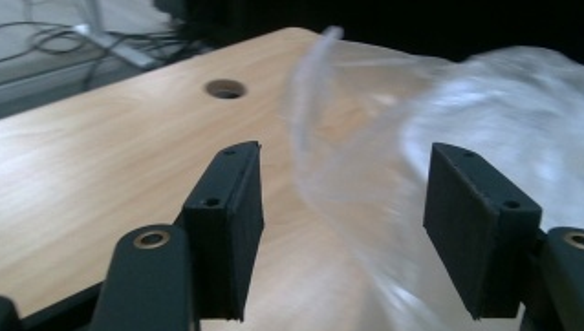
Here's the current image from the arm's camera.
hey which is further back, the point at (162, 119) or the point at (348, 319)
the point at (162, 119)

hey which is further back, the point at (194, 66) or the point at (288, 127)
the point at (194, 66)

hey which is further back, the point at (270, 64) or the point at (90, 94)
the point at (270, 64)

